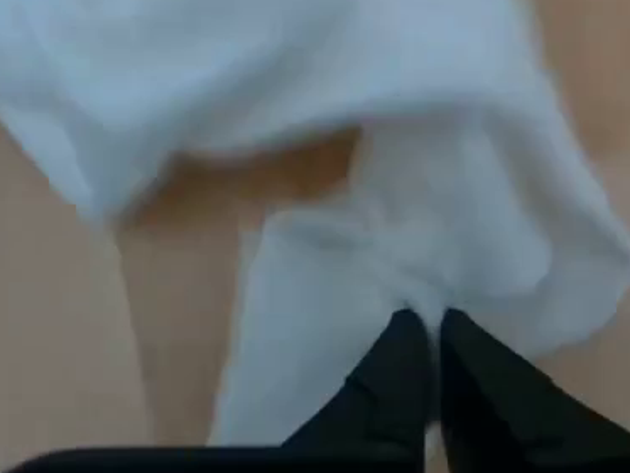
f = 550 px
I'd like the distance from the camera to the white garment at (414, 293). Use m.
roughly 0.116 m
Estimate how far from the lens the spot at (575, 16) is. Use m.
roughly 0.126 m
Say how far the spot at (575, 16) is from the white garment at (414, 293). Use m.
roughly 0.078 m
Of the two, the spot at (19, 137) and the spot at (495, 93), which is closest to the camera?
the spot at (495, 93)
